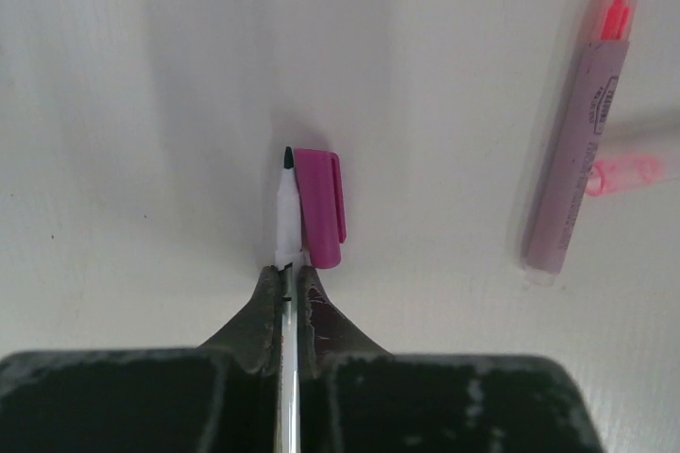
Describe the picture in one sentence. A dark gripper holds a white marker with a dark tip beside a magenta cap on a pale surface, with a pinkish pen and a clear pink-tinted cap off to the right.
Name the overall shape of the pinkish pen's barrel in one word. Cylindrical
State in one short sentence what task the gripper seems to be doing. The gripper seems to be handling a marker, perhaps to cap or uncap it.
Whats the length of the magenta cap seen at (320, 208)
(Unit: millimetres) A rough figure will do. 40 mm
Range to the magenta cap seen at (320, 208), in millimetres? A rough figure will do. 133 mm
